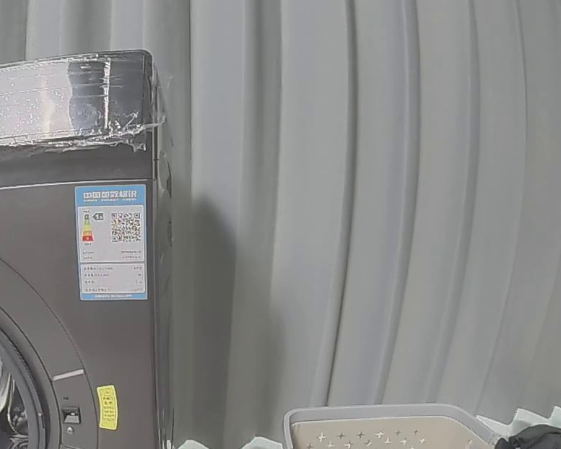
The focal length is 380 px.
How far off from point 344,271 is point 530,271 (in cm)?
68.5

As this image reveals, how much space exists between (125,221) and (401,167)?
0.833m

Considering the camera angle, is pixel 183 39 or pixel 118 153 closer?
pixel 118 153

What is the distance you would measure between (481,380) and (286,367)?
692 millimetres

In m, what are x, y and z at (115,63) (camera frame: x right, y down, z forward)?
(-0.145, -0.159, 0.332)

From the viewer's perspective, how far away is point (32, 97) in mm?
310

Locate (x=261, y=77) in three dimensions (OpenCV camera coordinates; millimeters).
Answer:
(-38, -362, 936)

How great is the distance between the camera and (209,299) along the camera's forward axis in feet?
3.057

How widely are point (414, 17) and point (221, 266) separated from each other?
0.865 meters

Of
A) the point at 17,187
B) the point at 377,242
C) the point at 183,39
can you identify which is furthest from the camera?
the point at 377,242

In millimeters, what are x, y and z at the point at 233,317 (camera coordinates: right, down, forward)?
(-113, 227, 906)

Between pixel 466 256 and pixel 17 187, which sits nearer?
pixel 17 187

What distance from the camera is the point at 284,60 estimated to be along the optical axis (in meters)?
1.003

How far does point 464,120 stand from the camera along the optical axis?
1.066 metres

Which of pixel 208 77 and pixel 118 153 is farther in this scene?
pixel 208 77

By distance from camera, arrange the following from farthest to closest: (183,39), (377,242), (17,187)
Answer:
1. (377,242)
2. (183,39)
3. (17,187)

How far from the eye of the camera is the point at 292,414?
0.619 m

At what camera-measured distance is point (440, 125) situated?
108.5 cm

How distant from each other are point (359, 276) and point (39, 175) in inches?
34.98

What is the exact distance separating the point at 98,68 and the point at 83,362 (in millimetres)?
297

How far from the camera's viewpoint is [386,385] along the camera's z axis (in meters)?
1.119

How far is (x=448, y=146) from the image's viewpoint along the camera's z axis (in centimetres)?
108.1

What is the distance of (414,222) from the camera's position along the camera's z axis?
111.3 centimetres
